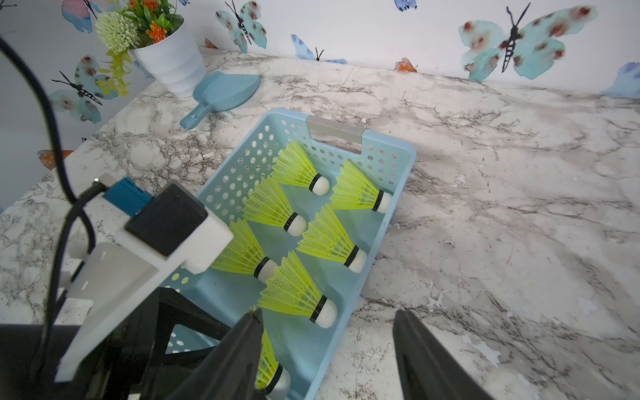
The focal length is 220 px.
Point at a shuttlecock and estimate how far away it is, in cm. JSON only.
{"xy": [292, 296], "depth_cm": 25.0}
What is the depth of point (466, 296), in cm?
23.8
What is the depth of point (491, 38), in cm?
35.1
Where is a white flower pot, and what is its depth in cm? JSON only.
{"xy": [172, 59], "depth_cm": 45.3}
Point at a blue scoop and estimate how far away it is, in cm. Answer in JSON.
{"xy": [218, 96], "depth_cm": 50.2}
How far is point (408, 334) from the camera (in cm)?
8.5
